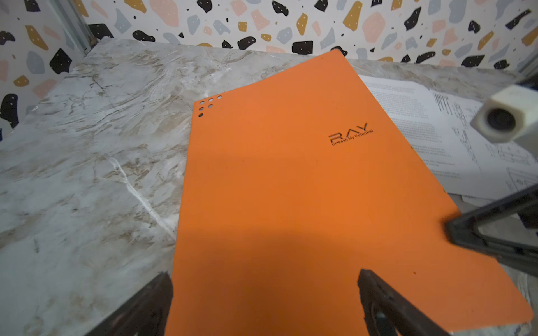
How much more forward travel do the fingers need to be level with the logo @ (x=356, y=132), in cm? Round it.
13 cm
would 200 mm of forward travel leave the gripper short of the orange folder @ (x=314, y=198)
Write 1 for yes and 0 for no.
0
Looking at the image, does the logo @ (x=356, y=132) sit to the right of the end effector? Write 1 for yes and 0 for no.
1
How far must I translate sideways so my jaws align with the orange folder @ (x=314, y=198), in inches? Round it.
2 in right
